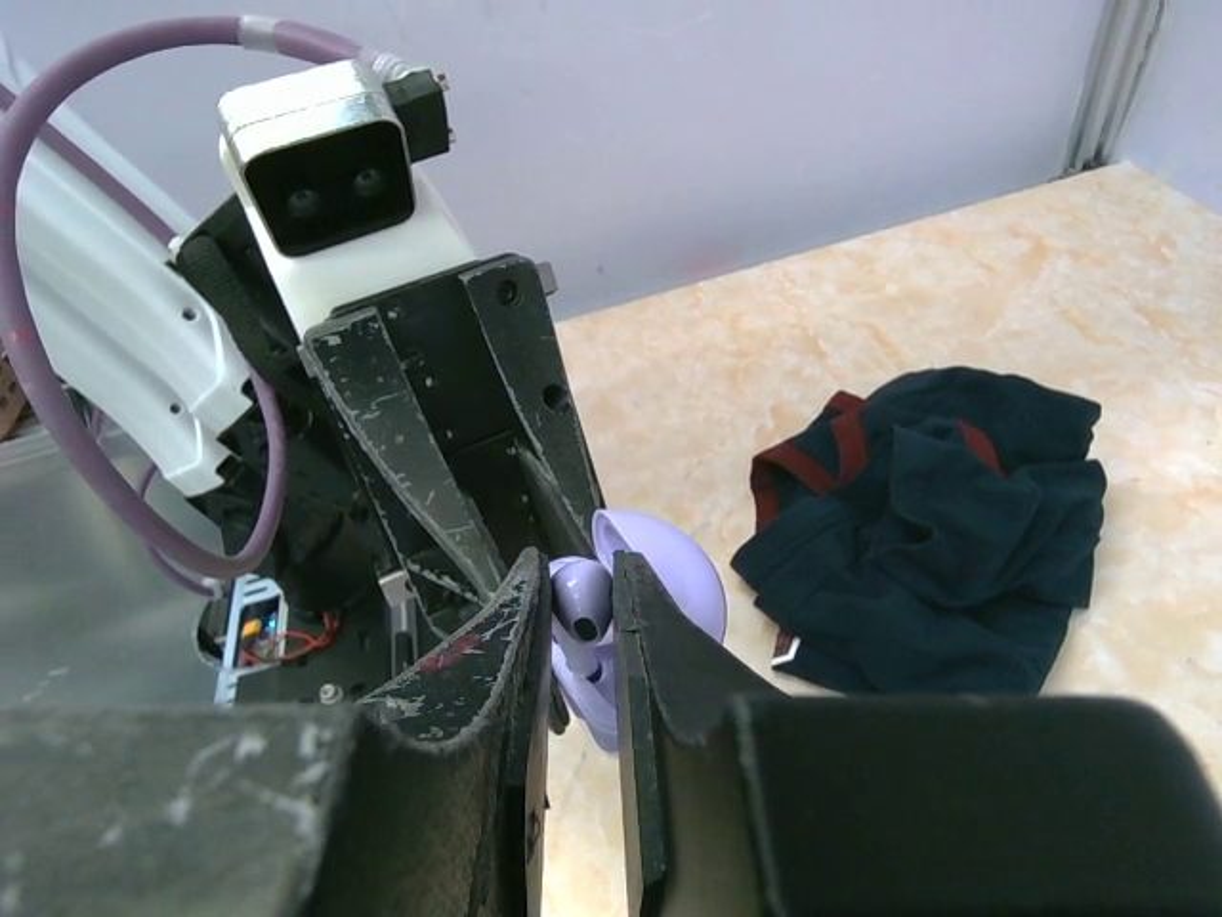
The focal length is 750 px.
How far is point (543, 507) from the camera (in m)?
0.222
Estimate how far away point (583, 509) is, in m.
0.196
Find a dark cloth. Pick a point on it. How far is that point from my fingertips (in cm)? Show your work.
Where the fingertips would meet: at (592, 566), depth: about 14.9 cm
Dark cloth: at (923, 543), depth: about 39.7 cm
Forward = object depth - fingertip depth = 39.7 - 14.9 = 24.8 cm
Right of the fingertips: about 17.0 cm
Down from the fingertips: about 2.2 cm
Total distance = sqrt(forward^2 + right^2 + down^2) = sqrt(24.8^2 + 17.0^2 + 2.2^2) = 30.1 cm
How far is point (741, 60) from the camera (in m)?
0.642
